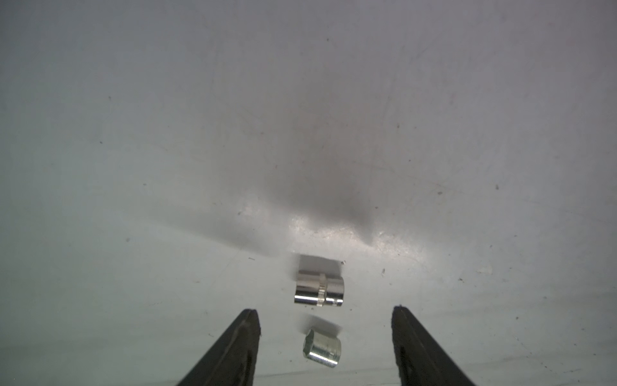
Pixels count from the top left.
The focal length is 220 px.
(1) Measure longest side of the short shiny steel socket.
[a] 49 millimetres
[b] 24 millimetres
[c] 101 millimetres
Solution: [b] 24 millimetres
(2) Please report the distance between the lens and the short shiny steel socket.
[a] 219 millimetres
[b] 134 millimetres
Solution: [b] 134 millimetres
